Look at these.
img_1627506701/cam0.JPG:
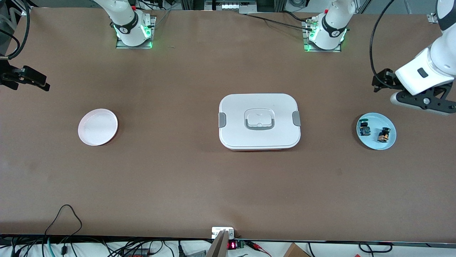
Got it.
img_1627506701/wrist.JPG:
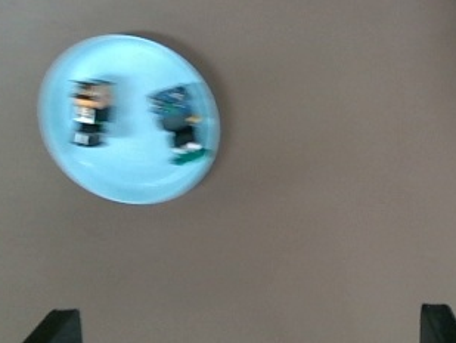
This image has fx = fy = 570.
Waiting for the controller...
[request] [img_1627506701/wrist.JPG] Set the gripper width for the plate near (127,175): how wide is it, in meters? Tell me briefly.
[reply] 0.191 m, roughly.
